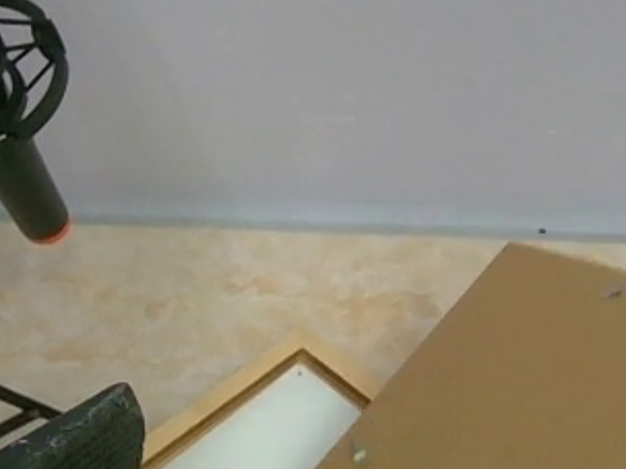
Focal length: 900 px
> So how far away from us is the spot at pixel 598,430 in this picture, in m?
0.462 m
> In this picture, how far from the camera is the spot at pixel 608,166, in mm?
763 mm
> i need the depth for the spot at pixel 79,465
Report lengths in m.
0.120 m
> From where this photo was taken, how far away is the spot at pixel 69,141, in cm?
71.0 cm
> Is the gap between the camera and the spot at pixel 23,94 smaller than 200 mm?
no
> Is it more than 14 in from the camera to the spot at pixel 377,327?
yes
